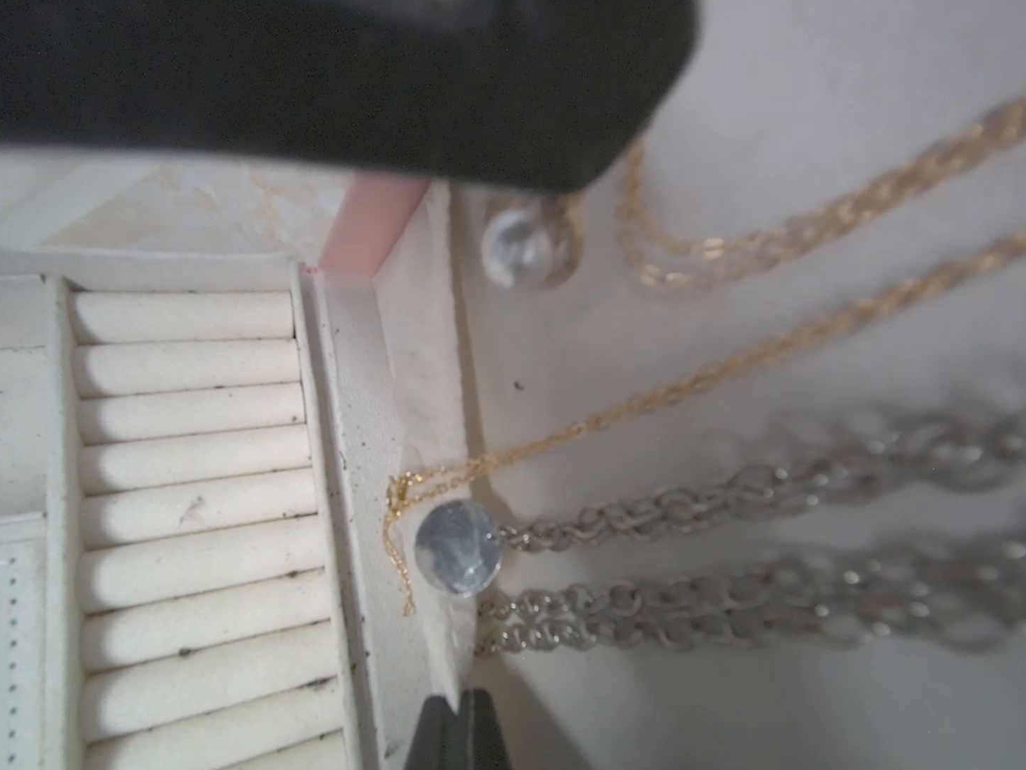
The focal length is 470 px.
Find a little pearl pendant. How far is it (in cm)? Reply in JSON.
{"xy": [455, 536], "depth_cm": 9.3}
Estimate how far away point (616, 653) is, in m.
0.082
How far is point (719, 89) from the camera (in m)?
0.069
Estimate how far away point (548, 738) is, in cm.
9.4
